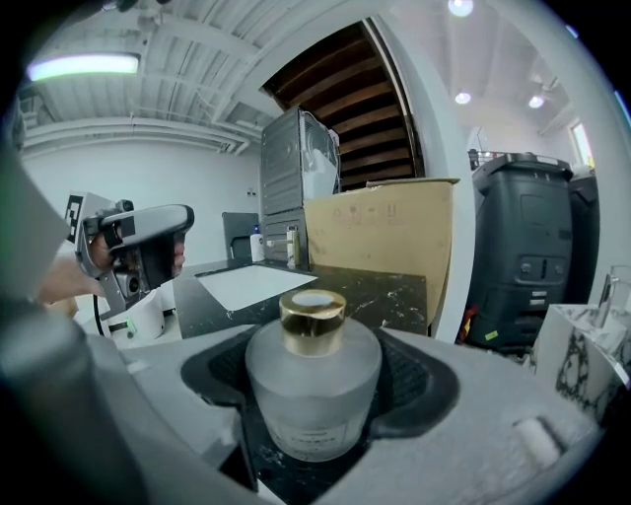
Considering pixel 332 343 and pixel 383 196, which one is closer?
pixel 332 343

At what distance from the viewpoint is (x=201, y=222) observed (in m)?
1.915

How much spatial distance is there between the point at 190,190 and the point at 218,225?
689 millimetres

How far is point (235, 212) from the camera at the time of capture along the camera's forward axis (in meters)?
2.216

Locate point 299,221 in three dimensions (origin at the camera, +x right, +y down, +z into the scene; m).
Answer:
(-0.121, -0.207, 1.008)

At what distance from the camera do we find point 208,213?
6.519 ft

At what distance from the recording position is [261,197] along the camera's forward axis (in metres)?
1.228

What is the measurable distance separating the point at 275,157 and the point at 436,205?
1.169m

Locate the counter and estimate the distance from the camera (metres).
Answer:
[385,286], 0.338 metres

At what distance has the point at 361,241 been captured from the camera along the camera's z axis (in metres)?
0.477

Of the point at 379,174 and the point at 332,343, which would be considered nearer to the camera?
the point at 332,343

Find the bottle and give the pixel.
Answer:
(314, 394)

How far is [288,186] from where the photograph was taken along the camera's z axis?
1.022 m

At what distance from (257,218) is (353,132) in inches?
80.23

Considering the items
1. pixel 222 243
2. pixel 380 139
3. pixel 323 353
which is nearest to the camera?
pixel 323 353

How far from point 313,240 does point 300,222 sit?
1.379 ft

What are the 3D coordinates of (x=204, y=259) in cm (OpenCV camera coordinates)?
(-171.9, 13.0, 196.6)

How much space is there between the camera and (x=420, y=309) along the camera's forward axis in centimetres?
21.8

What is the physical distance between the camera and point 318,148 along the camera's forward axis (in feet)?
3.421
